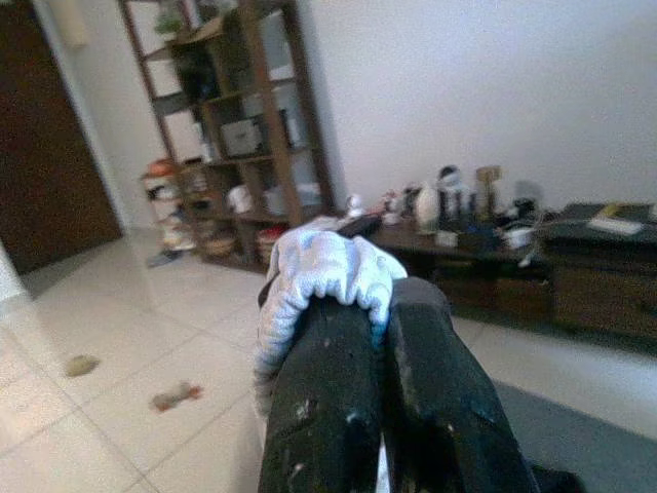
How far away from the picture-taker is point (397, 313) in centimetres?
7.6

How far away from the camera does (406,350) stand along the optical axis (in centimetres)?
6.7

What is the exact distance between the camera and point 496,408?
6.3cm

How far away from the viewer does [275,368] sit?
0.080 metres

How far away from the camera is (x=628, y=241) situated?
981 mm

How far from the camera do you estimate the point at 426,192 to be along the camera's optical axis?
1331 millimetres

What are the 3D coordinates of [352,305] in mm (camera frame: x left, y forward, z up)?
(-4, 76, -11)

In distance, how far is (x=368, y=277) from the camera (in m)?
0.078

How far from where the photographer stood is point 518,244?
1.155 meters

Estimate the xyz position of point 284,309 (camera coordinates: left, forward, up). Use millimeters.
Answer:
(9, 75, -11)

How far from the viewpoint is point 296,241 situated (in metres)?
0.096

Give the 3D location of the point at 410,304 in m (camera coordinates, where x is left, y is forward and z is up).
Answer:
(-0.014, 0.078, -0.011)
